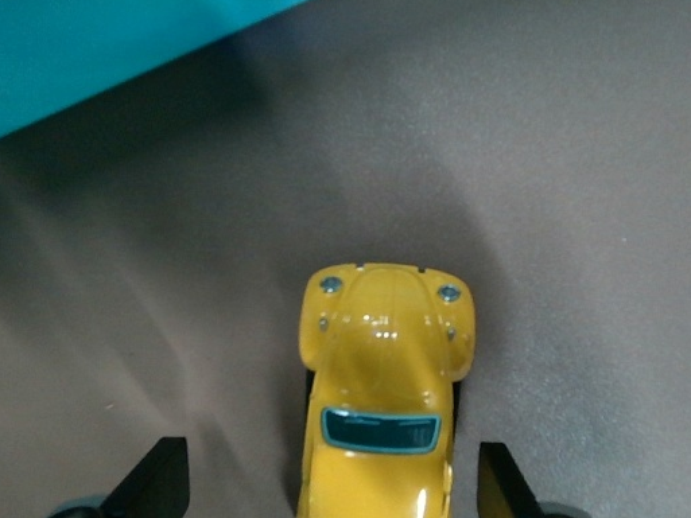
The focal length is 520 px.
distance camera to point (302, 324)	143 mm.
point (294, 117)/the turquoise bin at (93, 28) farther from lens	Point (294, 117).
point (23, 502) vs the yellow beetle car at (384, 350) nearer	The yellow beetle car at (384, 350).
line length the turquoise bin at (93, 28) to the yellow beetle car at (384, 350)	100 mm.
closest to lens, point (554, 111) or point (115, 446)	Point (554, 111).
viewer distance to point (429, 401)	130 mm.
